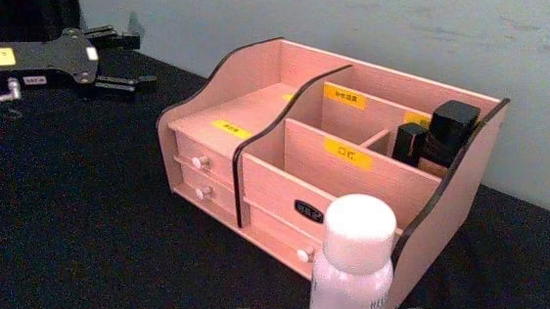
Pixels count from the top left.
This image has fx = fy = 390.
| depth to the cap at (359, 222) | 18.5 cm |
| true width of the cap at (359, 222) | 3.3 cm |
| the bottle at (353, 269) distance to camera | 19.0 cm |
| 3D dist the bottle at (353, 269) to the cap at (359, 222) | 2.4 cm |
